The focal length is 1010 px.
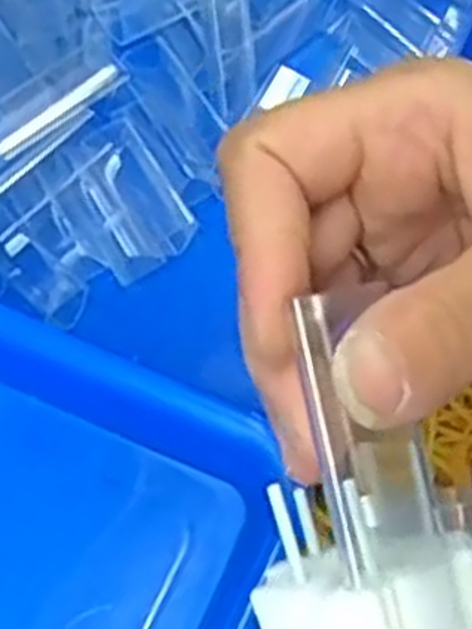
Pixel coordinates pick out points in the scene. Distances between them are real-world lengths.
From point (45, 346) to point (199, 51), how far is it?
5.26 inches

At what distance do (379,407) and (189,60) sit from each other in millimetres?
250

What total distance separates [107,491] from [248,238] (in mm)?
171

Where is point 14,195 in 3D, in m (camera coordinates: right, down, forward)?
(-0.079, -0.044, 0.374)

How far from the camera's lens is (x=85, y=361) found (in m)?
0.333

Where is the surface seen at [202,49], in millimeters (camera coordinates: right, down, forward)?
(-13, -103, 392)

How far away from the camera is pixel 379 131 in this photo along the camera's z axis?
0.201 meters

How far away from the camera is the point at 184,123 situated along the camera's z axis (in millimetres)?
384

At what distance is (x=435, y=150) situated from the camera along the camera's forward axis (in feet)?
0.664

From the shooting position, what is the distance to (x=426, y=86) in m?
0.201

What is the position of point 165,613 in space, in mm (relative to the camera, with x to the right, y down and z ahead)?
(-21, 92, 328)

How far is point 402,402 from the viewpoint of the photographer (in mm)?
177

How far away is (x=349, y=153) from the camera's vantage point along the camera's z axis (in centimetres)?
20.1

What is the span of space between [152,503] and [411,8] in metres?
0.218

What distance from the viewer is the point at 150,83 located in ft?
1.285

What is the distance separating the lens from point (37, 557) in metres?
0.339
